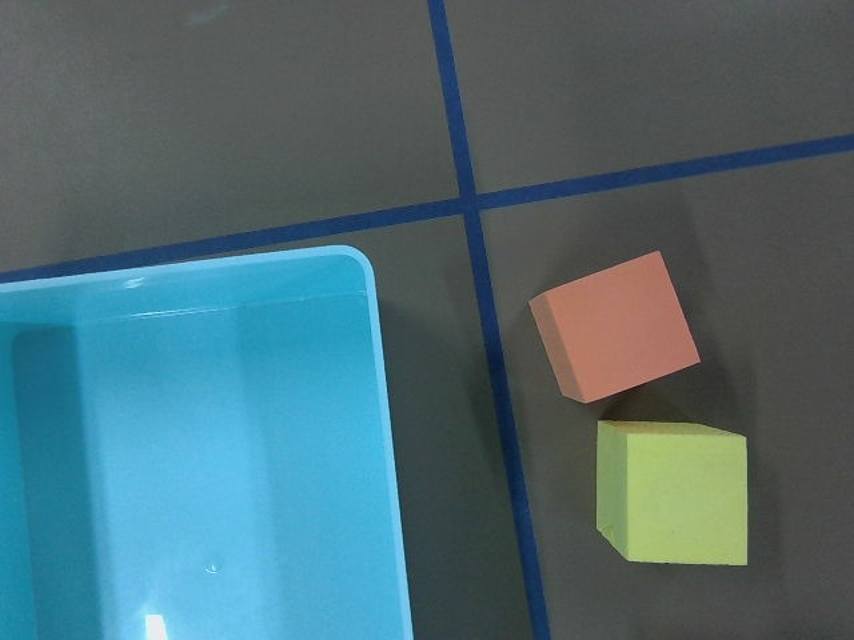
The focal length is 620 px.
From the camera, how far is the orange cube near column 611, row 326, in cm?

31.6

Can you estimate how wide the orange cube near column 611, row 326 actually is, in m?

0.076

